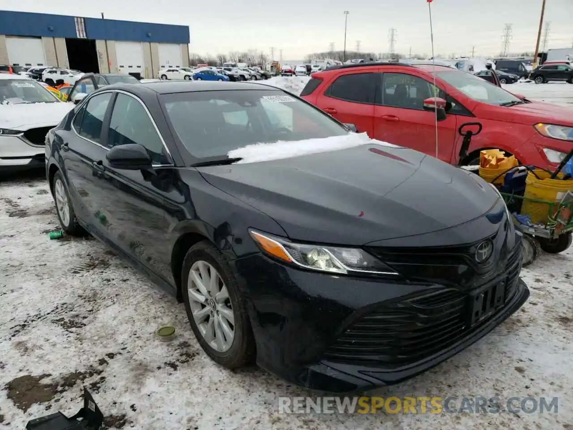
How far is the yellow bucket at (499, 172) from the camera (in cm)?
397.1
